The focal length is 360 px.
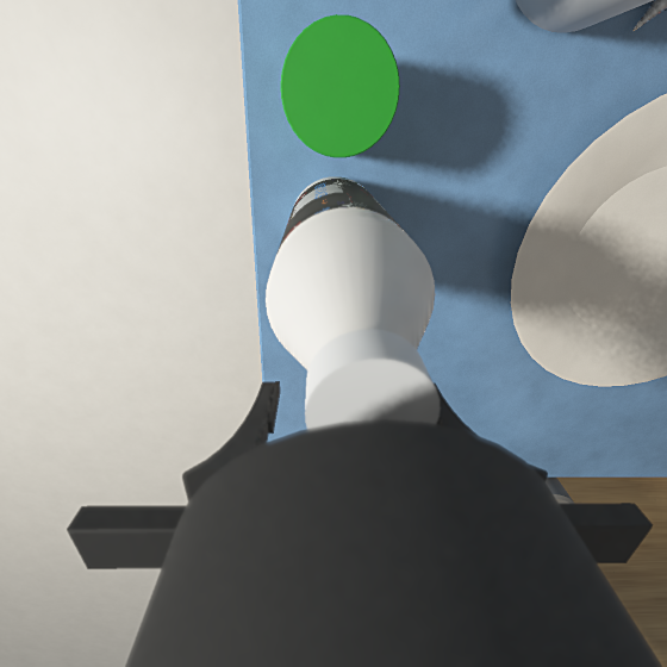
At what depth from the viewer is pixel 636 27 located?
8.05 inches

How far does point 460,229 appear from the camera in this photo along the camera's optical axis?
26.1cm

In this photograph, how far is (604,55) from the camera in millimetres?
215

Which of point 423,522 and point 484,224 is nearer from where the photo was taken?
point 423,522

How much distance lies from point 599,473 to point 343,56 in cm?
46.0

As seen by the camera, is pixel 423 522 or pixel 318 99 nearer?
pixel 423 522

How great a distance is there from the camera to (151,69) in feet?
2.416

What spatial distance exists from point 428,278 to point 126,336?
1091 mm

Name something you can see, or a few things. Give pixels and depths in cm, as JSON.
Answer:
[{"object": "plate", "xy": [600, 261], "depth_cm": 27.2}, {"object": "bottle", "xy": [351, 293], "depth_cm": 9.9}, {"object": "cylinder", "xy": [340, 86], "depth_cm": 15.8}]

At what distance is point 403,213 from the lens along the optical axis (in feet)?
0.834

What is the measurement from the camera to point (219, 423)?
1.189 meters

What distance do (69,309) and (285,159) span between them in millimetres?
1009

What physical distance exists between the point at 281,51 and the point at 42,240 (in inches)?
38.10

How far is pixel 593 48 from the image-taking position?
0.213 m

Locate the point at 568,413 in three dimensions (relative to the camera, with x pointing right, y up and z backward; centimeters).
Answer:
(22.7, -7.8, -35.0)

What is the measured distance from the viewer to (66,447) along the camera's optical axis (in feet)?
3.981

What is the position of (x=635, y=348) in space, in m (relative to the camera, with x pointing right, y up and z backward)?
(0.254, -0.013, -0.305)

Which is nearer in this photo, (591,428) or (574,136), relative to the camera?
(574,136)
